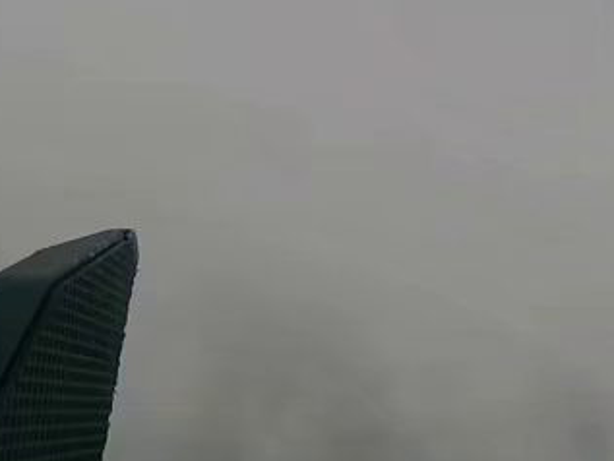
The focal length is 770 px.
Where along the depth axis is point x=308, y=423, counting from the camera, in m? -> Approximately 0.152 meters.
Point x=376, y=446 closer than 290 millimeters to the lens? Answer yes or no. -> Yes
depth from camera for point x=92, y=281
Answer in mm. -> Roughly 86 millimeters.
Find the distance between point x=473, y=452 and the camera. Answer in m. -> Maybe 0.148 meters.
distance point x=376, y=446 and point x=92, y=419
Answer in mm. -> It comes to 76 millimeters.
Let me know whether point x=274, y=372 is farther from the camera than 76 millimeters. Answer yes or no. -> Yes
